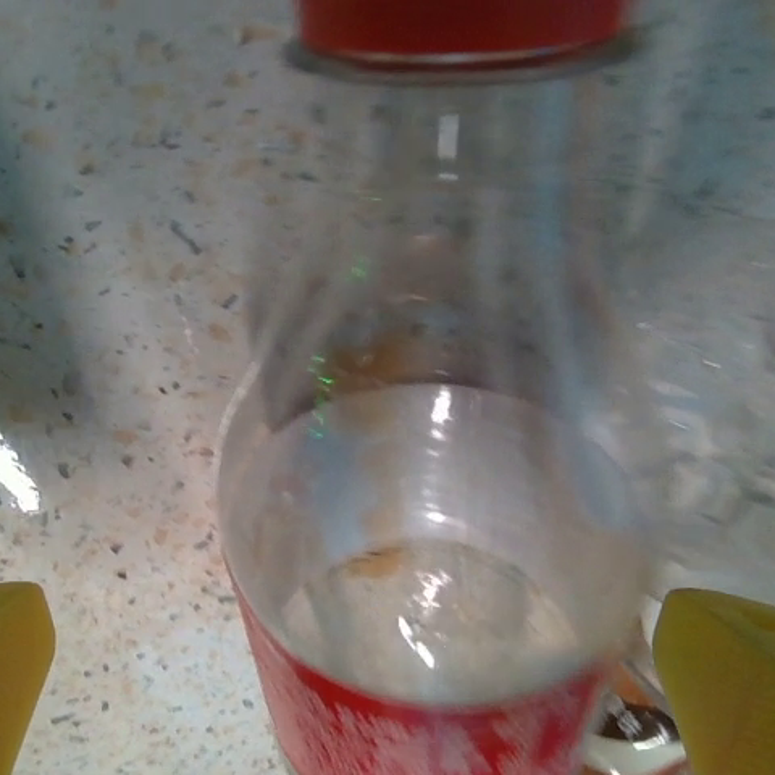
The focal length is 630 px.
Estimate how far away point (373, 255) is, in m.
0.10
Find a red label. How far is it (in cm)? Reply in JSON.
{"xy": [336, 730], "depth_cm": 8.1}
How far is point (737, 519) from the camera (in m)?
0.19
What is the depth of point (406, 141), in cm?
9.4
